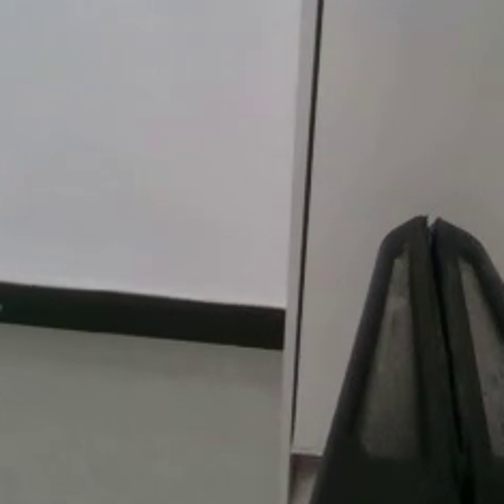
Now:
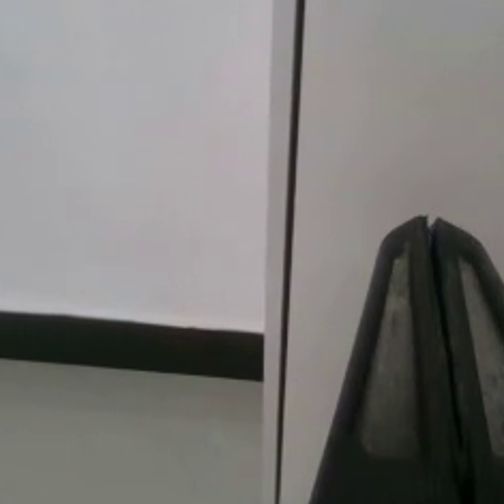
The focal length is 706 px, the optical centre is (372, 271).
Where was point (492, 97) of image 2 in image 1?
[450, 129]
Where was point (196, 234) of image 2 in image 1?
[226, 224]
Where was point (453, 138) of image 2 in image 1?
[425, 156]
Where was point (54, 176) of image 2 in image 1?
[112, 176]
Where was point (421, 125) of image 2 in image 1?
[404, 147]
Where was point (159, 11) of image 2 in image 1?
[204, 48]
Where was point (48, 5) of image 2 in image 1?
[116, 42]
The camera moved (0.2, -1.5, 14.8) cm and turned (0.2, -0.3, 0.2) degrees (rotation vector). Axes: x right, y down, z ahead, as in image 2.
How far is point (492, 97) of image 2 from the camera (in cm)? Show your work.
Match in image 1: (450, 129)
Lens distortion: small
Without the rotation = (450, 129) rotated by (-0.2, 0.3, -0.2) degrees = (453, 131)
Shift in x = 453 - 492 = -39 px
Pixels from centre = 453 - 372 = 81 px
Depth = (focal length * move right - pixels from centre * move ahead) / shift = (706 * 0.2 - 81 * 14.8) / (-39) = (141.2 - 1198.8) / (-39) = -1057.6 / (-39) = 27.1 cm
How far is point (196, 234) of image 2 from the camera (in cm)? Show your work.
Match in image 1: (226, 224)
Lens distortion: small
Without the rotation = (226, 224) rotated by (-0.2, 0.3, -0.2) degrees = (230, 227)
Shift in x = 230 - 196 = 34 px
Pixels from centre = 230 - 372 = -142 px
Depth = (focal length * move right - pixels from centre * move ahead) / shift = (706 * 0.2 - (-142) * 14.8) / 34 = (141.2 - (-2101.6)) / 34 = 2242.8 / 34 = 66.0 cm
